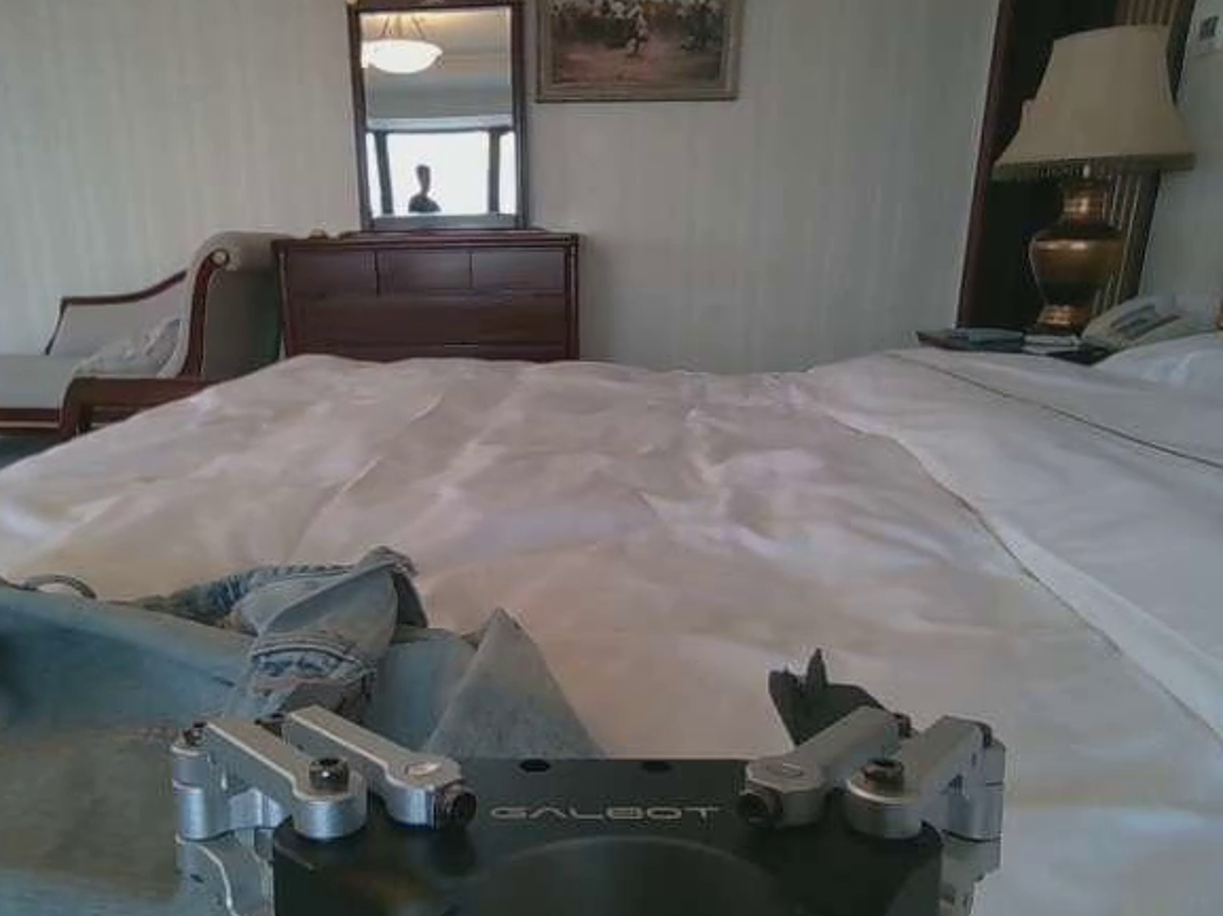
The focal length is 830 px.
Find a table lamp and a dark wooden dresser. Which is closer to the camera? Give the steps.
Table lamp: at (1103, 119), depth ≈ 193.9 cm
Dark wooden dresser: at (487, 290), depth ≈ 312.7 cm
Compare the depths: 193.9 < 312.7
Closer to the camera: table lamp
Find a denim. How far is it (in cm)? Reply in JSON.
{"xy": [30, 707], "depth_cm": 49.0}
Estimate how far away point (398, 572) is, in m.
0.470
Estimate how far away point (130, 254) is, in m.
3.643
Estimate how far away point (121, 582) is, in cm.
65.3
